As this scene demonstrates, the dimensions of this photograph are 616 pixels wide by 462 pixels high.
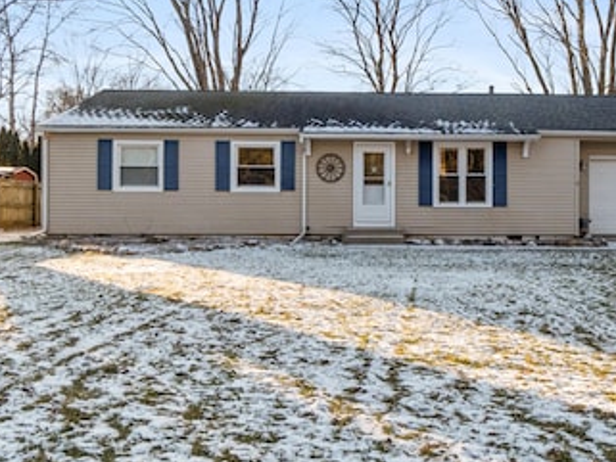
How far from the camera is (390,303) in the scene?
6.47 metres

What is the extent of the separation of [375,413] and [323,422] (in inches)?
11.5

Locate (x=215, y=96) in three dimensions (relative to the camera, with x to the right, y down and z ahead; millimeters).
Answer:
(-2187, -3292, 16526)

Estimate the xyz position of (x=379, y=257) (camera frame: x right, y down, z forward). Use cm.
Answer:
(119, 44, 1088)

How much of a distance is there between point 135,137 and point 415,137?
5.82 meters

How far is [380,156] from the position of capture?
13939mm

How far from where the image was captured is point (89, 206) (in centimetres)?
1453

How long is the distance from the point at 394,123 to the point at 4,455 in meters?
11.9

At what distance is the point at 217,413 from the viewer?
11.4 feet

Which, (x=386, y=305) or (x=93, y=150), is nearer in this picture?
(x=386, y=305)

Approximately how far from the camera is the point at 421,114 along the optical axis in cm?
1478

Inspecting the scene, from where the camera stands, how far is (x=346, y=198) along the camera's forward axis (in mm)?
14024

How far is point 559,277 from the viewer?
27.1 feet

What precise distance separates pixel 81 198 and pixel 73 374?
10.9m

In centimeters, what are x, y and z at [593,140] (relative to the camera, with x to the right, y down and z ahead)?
(626, -197, 1374)

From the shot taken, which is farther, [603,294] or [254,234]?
[254,234]

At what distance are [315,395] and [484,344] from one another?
1703mm

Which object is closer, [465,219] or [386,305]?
[386,305]

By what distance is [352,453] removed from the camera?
2.91 m

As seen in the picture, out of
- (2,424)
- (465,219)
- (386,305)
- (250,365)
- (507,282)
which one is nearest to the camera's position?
(2,424)

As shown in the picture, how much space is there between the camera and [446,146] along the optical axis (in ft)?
45.2

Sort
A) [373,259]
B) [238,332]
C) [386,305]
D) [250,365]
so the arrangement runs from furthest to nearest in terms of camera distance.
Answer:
[373,259]
[386,305]
[238,332]
[250,365]

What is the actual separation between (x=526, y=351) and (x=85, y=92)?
41.1 m
